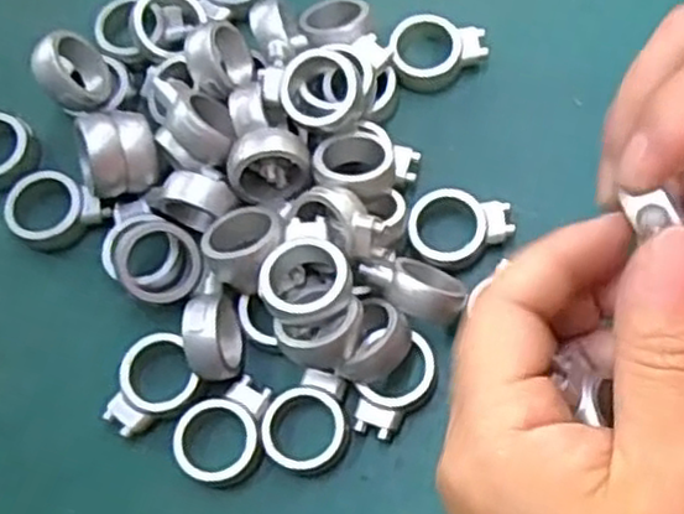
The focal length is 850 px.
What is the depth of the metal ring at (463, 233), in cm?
28.1
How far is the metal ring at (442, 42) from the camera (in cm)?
30.0
